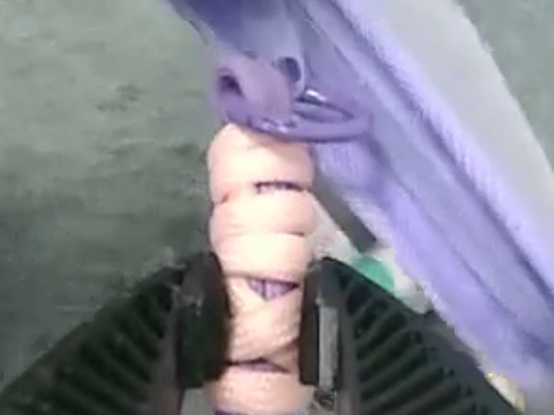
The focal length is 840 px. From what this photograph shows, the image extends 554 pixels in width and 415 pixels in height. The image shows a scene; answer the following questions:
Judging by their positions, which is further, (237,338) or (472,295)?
(472,295)

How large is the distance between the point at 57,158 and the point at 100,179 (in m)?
0.02

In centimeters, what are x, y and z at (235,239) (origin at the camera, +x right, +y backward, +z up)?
(-0.6, -12.7, -0.5)

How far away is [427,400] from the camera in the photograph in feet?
0.33

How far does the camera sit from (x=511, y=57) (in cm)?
35.4

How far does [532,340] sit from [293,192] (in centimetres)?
6.0

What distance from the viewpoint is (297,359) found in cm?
12.7

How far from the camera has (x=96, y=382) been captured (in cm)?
10.1

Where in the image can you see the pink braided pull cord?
[260,235]

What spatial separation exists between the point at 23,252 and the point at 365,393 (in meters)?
0.20

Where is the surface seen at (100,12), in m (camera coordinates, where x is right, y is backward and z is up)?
(-0.066, -0.319, 0.074)

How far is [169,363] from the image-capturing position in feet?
0.36

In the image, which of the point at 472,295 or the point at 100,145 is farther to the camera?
the point at 100,145

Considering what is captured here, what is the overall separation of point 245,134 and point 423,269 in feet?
0.16

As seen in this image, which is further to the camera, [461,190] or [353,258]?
[353,258]

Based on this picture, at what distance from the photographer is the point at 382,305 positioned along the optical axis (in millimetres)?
119

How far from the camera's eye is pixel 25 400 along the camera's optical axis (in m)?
0.10

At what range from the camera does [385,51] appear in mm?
145
